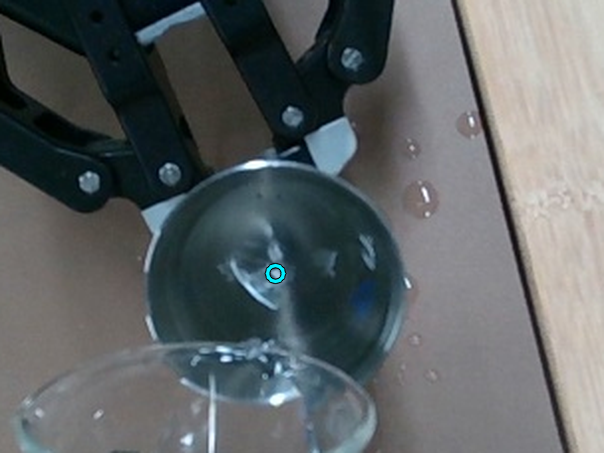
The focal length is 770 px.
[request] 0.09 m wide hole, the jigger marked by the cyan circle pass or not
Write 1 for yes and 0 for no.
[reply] 1
